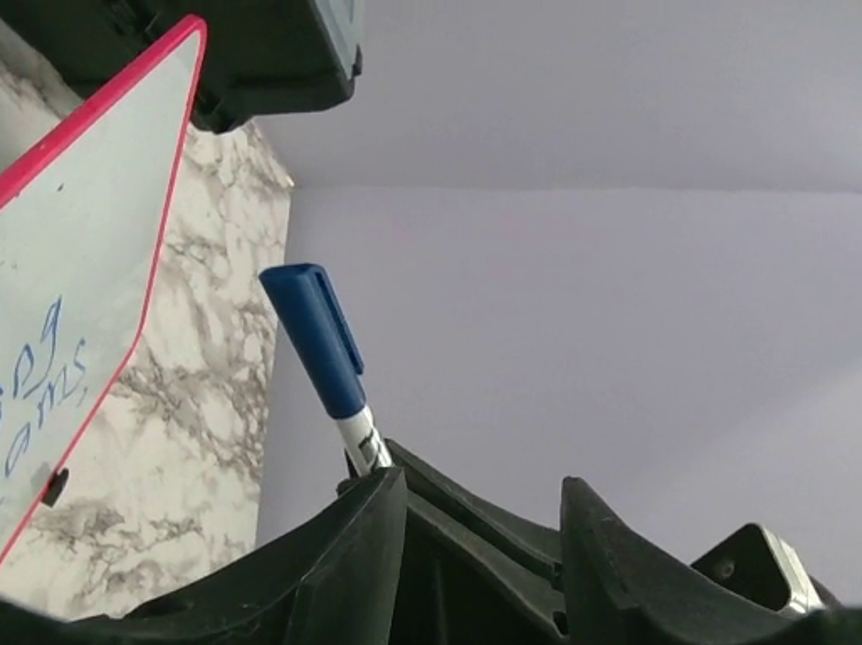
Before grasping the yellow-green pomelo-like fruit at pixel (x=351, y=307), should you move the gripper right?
I don't see a yellow-green pomelo-like fruit.
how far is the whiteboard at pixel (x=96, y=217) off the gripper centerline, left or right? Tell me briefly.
From here, 190 millimetres to the left.
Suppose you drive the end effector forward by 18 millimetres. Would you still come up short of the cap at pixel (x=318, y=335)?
yes
